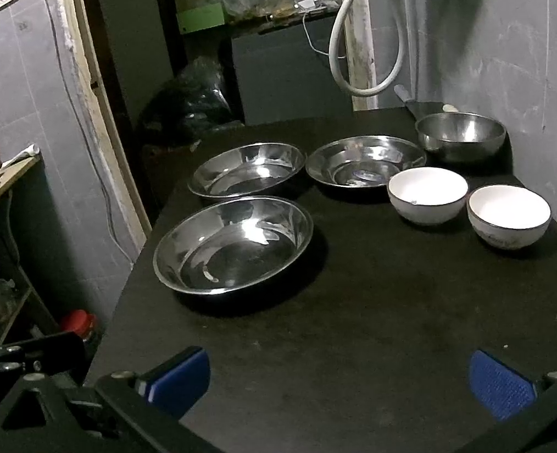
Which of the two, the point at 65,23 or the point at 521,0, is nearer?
the point at 521,0

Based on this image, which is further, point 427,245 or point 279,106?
point 279,106

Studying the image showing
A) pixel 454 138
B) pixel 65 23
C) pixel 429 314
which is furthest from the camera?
pixel 65 23

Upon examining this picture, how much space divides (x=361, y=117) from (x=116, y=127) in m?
0.758

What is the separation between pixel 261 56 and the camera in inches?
51.25

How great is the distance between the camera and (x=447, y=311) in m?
0.313

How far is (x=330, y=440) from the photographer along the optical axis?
244 millimetres

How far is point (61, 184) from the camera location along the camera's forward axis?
114.2 cm

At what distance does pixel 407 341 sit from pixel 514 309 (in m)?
0.098

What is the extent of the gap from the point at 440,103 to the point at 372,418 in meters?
0.653

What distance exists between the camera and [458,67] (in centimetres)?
61.9

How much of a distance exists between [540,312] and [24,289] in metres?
1.401

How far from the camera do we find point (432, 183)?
0.445 metres

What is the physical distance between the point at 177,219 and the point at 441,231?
1.110 feet

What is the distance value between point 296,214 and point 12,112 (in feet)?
3.516

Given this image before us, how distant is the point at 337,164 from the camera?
0.567m

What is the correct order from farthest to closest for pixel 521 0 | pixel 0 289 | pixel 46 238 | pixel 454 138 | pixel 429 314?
pixel 46 238
pixel 0 289
pixel 454 138
pixel 521 0
pixel 429 314

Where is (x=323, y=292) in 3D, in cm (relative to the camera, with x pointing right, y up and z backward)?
(4.0, -6.0, -36.8)

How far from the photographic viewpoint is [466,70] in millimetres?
588

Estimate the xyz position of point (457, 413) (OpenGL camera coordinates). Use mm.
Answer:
(117, -126, -235)

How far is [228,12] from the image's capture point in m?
1.881

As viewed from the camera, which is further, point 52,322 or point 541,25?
point 52,322

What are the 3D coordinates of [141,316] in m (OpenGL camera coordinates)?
(-0.141, -0.088, -0.391)
